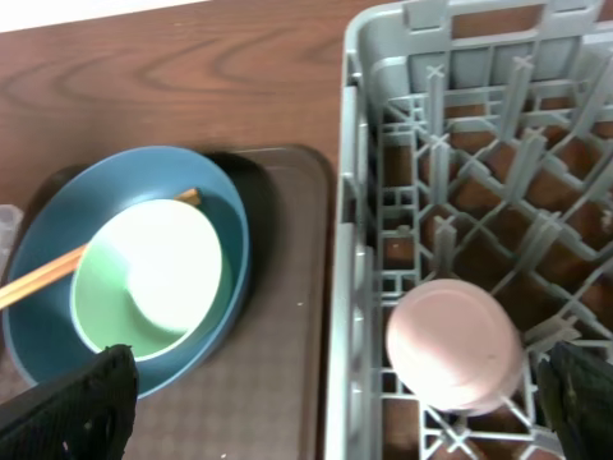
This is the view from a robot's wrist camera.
Question: Which is nearer the fingertip pads, the wooden chopstick located at (60,267) or the pink cup?
Answer: the pink cup

Question: my fingertips and the large dark-blue round plate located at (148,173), less than 0.1 m apart?
Answer: no

